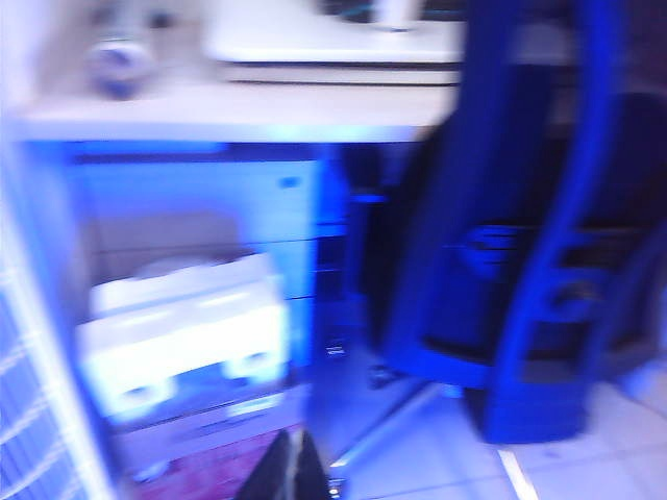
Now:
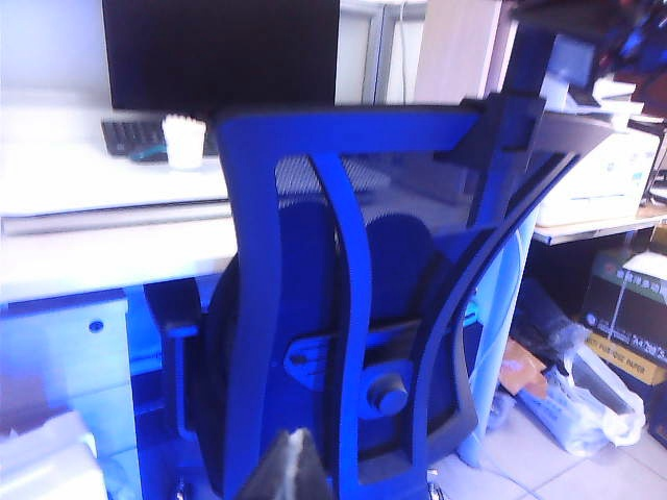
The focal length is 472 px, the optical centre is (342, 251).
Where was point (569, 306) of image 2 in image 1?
out of view
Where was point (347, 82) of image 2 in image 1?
out of view
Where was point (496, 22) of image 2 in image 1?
out of view
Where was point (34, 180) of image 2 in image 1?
[251, 32]
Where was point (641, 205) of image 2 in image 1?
out of view
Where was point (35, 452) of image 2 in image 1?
[236, 278]
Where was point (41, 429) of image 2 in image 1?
[241, 260]
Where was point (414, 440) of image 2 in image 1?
[587, 354]
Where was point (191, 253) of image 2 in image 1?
[386, 120]
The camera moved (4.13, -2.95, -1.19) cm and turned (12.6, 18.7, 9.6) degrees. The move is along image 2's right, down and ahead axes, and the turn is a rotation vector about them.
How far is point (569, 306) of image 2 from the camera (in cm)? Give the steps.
Match in image 1: out of view, so can't triangulate
Depth ≈ 160.6 cm
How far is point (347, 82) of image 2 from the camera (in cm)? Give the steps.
Match in image 1: out of view, so can't triangulate
Depth ≈ 139.1 cm
